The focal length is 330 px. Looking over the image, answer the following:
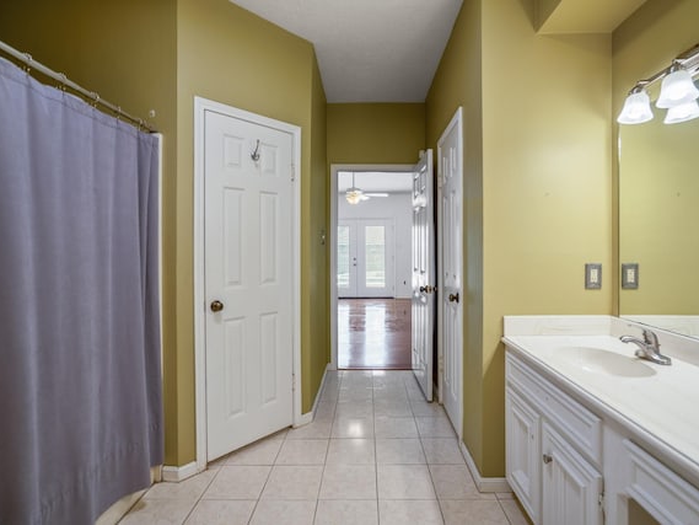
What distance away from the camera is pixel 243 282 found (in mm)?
2122

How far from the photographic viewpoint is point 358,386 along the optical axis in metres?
3.13

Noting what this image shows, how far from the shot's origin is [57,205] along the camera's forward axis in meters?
1.26

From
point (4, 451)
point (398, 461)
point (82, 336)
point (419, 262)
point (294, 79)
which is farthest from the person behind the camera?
point (419, 262)

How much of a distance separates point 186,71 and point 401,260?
7112 mm

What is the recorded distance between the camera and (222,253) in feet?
6.67

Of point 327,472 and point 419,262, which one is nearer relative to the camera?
point 327,472

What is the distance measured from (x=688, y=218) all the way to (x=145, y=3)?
2.87 m

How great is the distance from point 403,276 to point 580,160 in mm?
6967

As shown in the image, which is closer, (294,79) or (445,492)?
(445,492)

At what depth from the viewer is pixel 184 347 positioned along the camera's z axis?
192 cm

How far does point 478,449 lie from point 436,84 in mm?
2737

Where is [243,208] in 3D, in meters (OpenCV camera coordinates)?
(-0.66, -0.34, 2.11)

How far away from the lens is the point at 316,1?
6.69 feet

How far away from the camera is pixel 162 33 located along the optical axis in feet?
6.17

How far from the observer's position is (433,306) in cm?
272

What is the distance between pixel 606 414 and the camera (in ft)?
3.06

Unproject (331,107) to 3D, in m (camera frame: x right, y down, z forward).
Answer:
(-0.19, -1.63, 3.50)

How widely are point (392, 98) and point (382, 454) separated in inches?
124

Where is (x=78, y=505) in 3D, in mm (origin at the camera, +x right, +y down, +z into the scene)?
(-1059, 953, 1354)

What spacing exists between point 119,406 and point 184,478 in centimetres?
62

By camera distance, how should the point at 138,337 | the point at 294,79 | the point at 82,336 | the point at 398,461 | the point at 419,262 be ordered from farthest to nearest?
the point at 419,262 > the point at 294,79 > the point at 398,461 > the point at 138,337 > the point at 82,336

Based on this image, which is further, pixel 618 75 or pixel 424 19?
pixel 424 19
